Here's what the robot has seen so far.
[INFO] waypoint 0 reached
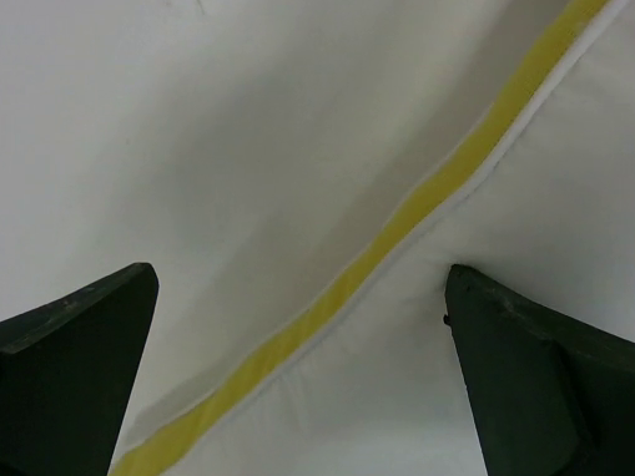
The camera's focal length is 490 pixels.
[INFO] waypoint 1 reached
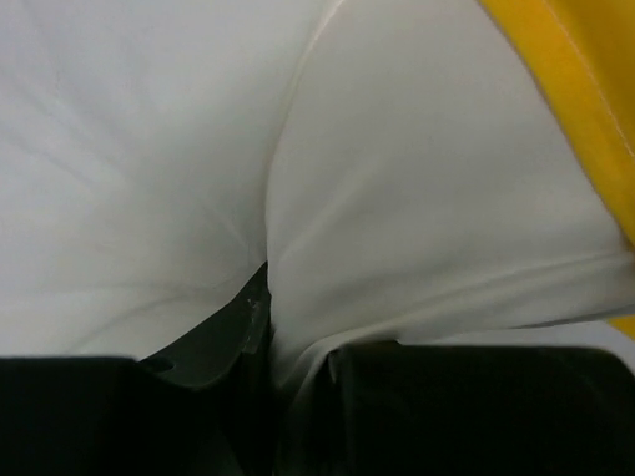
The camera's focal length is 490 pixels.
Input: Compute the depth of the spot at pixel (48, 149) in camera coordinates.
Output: 0.274 m
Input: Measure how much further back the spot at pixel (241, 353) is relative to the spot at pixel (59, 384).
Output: 0.047 m
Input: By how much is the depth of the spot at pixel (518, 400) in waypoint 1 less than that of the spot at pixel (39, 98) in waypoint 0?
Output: 0.186 m
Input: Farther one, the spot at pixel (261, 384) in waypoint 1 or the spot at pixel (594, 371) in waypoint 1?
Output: the spot at pixel (261, 384) in waypoint 1
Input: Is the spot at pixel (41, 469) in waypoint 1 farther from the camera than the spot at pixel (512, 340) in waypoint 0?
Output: no
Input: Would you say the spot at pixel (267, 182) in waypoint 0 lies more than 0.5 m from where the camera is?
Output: no
